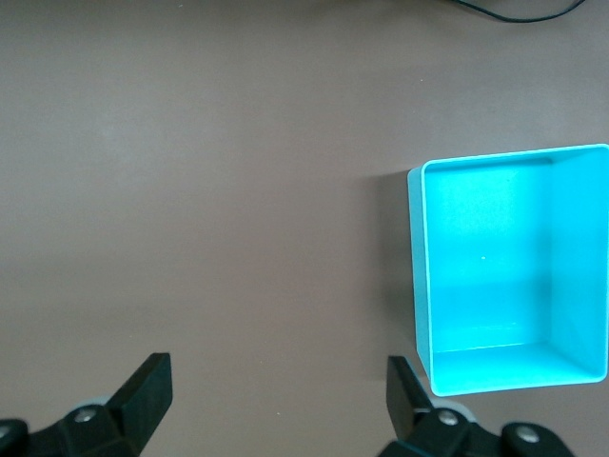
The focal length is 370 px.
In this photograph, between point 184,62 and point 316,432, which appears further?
point 316,432

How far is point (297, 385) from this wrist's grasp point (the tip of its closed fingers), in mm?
482

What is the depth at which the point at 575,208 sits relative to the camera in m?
0.524

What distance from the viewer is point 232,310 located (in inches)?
23.15

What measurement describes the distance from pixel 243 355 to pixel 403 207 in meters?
0.350

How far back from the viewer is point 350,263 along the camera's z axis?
57.8 cm

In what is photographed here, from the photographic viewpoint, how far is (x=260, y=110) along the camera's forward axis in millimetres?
548

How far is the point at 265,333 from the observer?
0.593 meters

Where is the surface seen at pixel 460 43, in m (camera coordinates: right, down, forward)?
(0.225, -0.274, 0.535)

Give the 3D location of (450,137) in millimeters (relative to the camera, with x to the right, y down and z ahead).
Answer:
(216, -139, 553)

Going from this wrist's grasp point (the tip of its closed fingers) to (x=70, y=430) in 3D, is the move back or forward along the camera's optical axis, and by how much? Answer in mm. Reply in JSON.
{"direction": "back", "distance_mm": 65}

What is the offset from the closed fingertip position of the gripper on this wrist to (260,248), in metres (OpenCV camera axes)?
(-0.062, -0.030, 0.411)

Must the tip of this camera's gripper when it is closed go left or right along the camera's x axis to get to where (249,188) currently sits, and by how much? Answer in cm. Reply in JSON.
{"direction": "left", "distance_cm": 7.6}

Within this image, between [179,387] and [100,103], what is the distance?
46.4 centimetres

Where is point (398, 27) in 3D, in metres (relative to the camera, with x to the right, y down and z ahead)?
(0.133, -0.296, 0.533)

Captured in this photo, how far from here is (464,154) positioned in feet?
1.825

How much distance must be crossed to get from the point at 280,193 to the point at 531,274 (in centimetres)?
41.6

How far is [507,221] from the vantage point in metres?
0.568

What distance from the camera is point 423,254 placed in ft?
1.635

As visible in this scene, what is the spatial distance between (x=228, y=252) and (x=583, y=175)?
523 millimetres

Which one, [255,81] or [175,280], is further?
[175,280]

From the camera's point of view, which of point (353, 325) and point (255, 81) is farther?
point (353, 325)

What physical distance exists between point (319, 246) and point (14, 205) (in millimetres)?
477

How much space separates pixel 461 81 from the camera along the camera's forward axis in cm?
54.2

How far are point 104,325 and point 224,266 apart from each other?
22.1 cm
